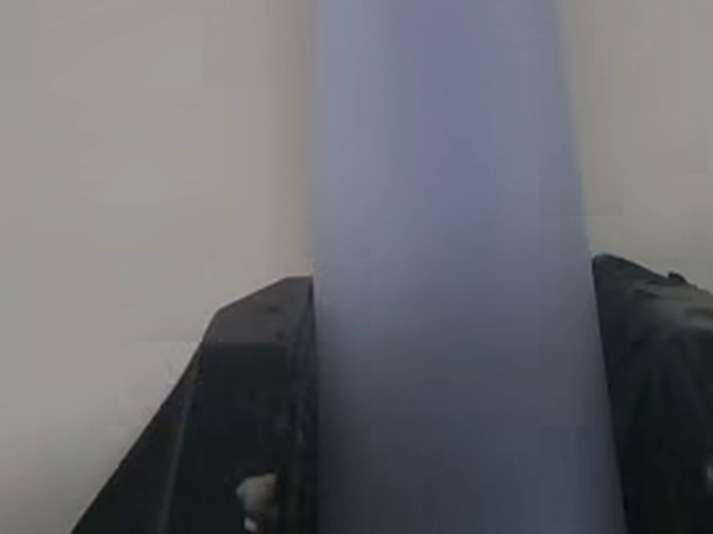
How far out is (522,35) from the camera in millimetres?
101

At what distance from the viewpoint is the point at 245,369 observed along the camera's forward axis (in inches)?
2.94

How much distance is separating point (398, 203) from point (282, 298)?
0.01 meters

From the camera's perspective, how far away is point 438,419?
0.08 m

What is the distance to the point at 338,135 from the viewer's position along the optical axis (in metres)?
0.10

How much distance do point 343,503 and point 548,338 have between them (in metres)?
0.02

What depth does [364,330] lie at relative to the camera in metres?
0.09

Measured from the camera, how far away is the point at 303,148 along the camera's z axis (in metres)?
0.11

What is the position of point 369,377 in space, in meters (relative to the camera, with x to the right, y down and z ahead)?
(0.001, 0.009, 0.086)

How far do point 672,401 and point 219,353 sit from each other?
0.03 metres

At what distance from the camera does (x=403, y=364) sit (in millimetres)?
86

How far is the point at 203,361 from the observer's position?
0.250 ft

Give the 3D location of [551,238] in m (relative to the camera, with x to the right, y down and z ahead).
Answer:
(0.017, -0.003, 0.091)

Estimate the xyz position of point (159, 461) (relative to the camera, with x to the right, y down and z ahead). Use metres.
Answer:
(-0.013, 0.013, 0.071)

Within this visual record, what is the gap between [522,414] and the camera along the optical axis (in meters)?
0.08

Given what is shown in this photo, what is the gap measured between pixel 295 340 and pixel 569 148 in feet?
0.12

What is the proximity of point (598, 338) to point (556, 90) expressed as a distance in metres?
0.03
